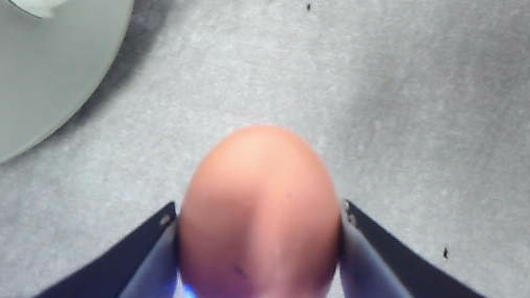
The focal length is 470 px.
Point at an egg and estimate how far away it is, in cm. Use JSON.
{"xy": [258, 223], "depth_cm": 10.8}
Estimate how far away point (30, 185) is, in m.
0.301
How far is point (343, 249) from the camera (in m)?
0.128
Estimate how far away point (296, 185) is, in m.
0.115
